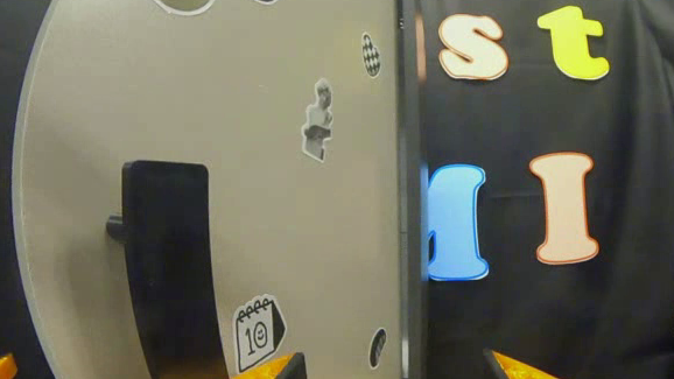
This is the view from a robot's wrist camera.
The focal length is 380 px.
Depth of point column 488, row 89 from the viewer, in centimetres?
82.1 cm
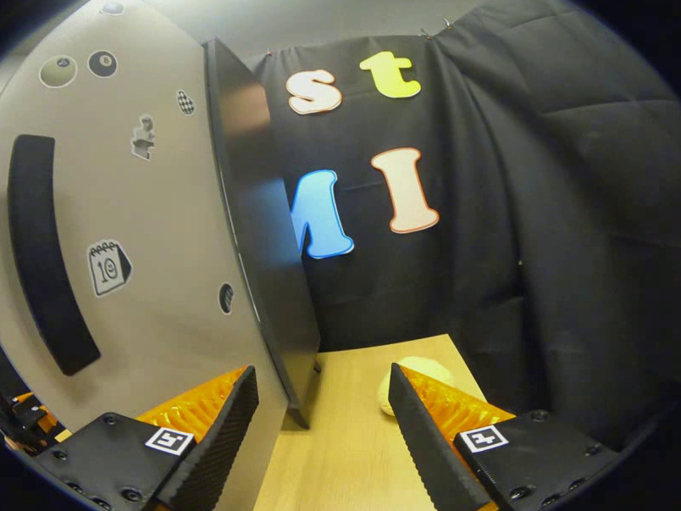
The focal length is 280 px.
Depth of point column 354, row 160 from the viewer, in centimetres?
79.3 cm
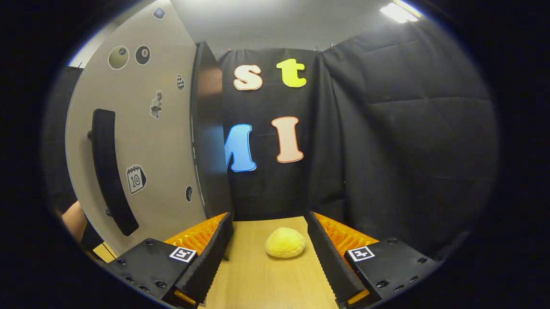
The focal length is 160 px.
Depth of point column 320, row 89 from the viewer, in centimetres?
85.8 cm
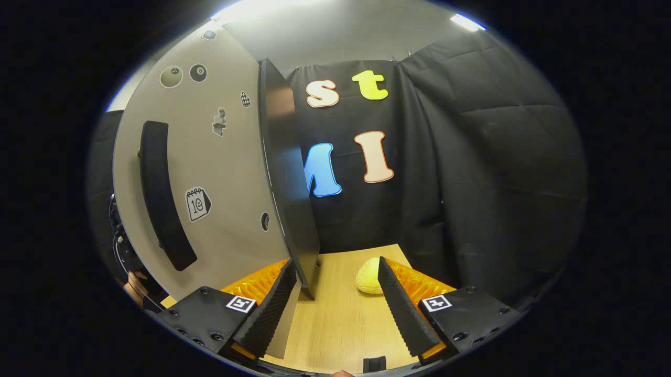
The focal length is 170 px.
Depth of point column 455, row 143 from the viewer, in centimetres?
57.6 cm
